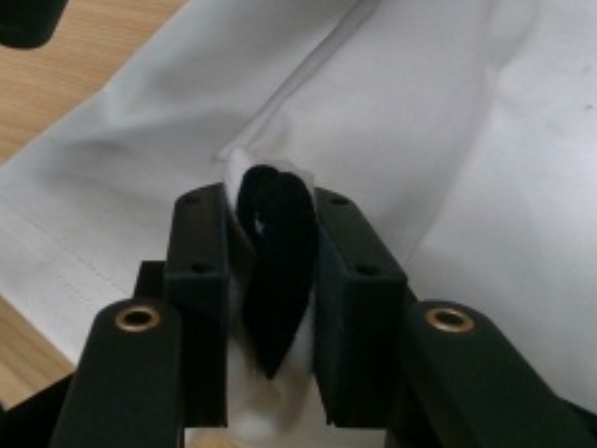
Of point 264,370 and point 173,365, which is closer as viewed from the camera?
point 173,365

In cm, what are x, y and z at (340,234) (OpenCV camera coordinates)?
(0.6, 0.1, 8.5)

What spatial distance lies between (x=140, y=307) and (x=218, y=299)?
1.0cm

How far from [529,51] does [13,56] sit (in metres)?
0.23

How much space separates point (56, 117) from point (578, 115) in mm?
186

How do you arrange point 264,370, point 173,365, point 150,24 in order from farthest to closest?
point 150,24 → point 264,370 → point 173,365

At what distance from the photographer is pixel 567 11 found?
0.18 metres

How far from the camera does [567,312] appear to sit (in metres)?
0.12

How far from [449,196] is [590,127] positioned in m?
0.04

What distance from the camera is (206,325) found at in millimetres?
73

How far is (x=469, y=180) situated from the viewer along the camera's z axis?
5.64 inches

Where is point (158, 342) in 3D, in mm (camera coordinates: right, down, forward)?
(-17, 14, 64)

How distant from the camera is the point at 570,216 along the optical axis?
12.2cm

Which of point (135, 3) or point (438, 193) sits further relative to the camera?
point (135, 3)

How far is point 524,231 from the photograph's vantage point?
12.2 centimetres

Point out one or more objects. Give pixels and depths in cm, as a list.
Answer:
- soft white woven cloth (560, 145): 13.8 cm

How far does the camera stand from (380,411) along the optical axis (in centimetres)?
8.1

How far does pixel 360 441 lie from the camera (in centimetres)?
9.8
